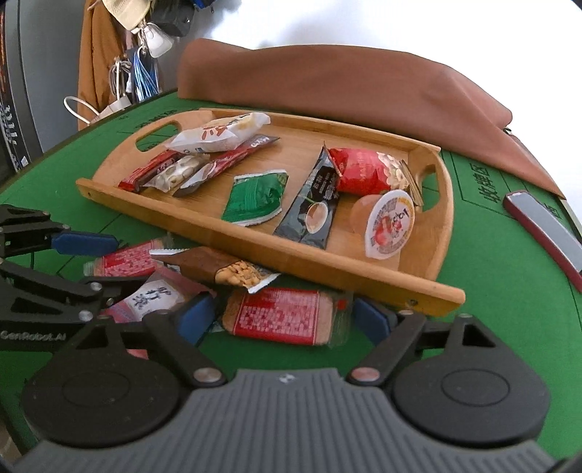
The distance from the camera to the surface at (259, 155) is 300mm.
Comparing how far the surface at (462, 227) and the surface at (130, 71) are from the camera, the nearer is the surface at (462, 227).
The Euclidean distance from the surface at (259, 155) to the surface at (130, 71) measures 880mm.
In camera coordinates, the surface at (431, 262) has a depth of 153mm.
